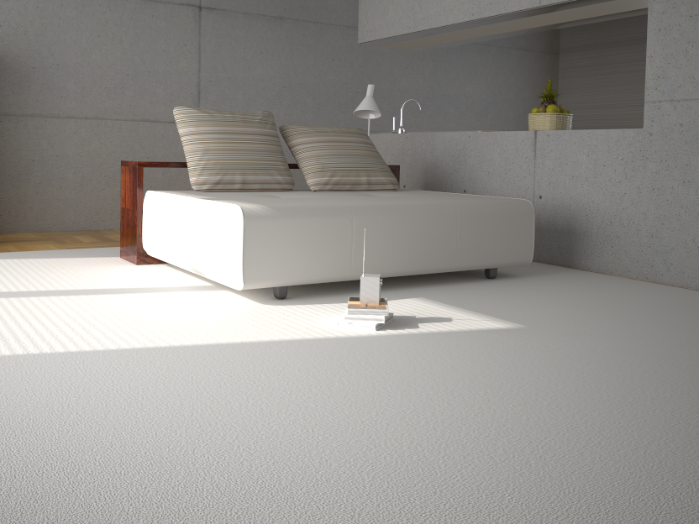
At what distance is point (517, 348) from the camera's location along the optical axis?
125 inches

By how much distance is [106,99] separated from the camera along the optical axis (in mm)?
7162

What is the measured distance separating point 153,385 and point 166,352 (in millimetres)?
425

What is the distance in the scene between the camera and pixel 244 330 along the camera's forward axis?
3.35 m

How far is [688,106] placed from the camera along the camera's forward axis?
15.2 feet

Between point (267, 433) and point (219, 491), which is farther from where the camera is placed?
point (267, 433)

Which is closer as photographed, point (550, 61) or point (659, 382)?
point (659, 382)

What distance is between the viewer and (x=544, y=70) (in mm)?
10405

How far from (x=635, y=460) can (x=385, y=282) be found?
273 centimetres

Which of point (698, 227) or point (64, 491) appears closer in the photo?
point (64, 491)

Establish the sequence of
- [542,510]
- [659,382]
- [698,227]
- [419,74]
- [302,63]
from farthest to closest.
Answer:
[419,74] > [302,63] > [698,227] > [659,382] > [542,510]

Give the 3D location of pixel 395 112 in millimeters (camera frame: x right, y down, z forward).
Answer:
(569, -1857, 9084)

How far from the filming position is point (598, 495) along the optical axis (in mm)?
1830

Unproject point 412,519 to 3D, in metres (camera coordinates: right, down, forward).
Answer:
(0.14, 0.56, 1.69)

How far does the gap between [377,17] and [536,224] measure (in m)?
2.91

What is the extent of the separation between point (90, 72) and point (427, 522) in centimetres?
646

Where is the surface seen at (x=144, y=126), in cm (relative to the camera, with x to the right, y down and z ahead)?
(-208, -137, 740)

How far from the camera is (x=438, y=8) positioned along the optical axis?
652 cm

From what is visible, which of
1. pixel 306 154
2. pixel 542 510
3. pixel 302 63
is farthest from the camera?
pixel 302 63

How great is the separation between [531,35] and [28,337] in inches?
345

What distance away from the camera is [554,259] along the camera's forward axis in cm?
563

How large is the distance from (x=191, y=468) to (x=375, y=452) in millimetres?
486

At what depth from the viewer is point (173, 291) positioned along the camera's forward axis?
4209 millimetres
